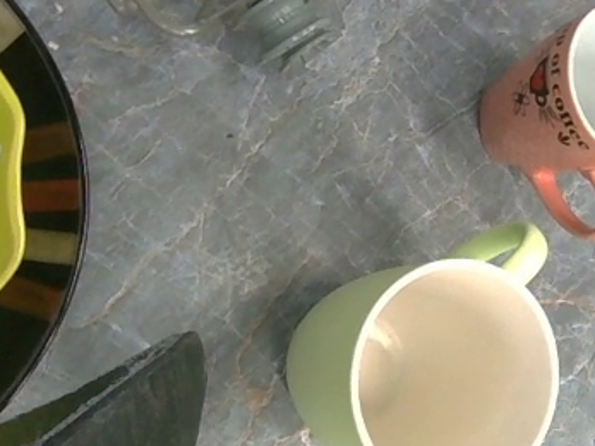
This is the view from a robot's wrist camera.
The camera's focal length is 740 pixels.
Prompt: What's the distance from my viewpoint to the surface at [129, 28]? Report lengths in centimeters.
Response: Approximately 32.5 cm.

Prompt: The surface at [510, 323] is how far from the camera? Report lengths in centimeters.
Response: Approximately 26.5 cm.

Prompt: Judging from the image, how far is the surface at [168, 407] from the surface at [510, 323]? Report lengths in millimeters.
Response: Approximately 166 mm.

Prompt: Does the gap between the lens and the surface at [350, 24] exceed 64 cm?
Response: No.

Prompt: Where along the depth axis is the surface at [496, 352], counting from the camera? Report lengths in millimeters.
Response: Approximately 275 mm.

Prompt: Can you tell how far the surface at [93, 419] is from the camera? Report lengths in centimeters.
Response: Approximately 10.4 cm.

